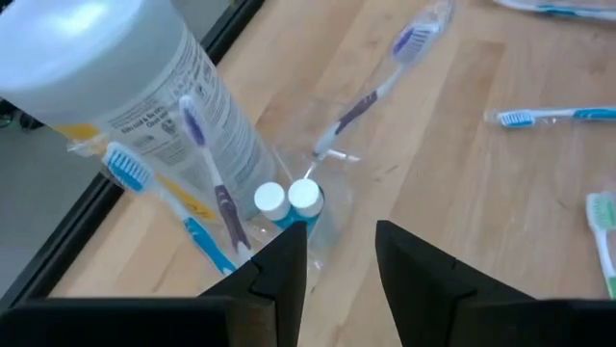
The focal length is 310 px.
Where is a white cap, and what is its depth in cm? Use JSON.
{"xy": [304, 191], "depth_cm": 21.8}
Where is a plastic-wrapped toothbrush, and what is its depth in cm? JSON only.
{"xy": [422, 32], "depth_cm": 16.9}
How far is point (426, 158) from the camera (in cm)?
31.1
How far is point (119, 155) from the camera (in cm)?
16.6
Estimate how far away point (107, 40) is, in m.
0.145
